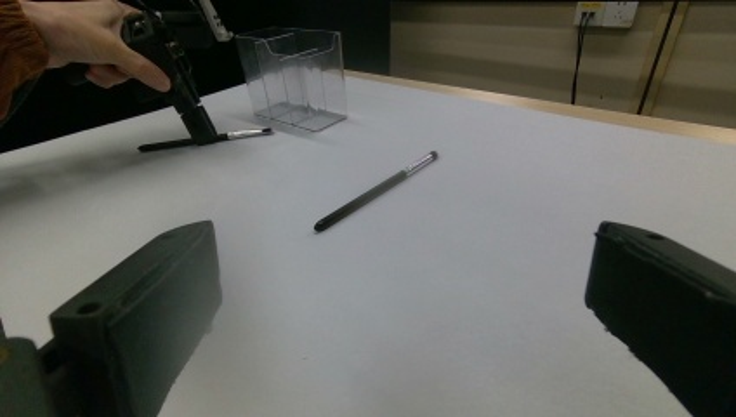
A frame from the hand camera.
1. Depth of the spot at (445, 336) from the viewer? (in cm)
about 19.8 centimeters
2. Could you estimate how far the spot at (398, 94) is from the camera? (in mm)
about 534 millimeters
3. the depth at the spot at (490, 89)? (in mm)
about 1578 millimeters
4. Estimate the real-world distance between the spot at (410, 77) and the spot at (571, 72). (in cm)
about 69.8 centimeters
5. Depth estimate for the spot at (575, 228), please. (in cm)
about 26.2 centimeters
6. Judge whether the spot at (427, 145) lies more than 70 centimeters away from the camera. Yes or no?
no
